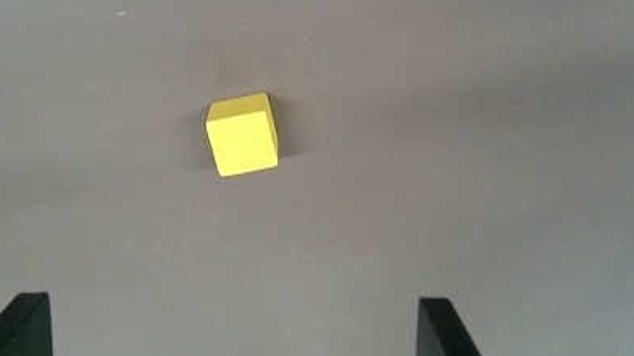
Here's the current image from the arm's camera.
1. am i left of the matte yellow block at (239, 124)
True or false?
False.
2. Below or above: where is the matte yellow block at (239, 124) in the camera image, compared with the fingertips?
The matte yellow block at (239, 124) appears above the fingertips in the camera image.
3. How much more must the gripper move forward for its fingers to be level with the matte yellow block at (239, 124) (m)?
About 0.333 m along the axis.
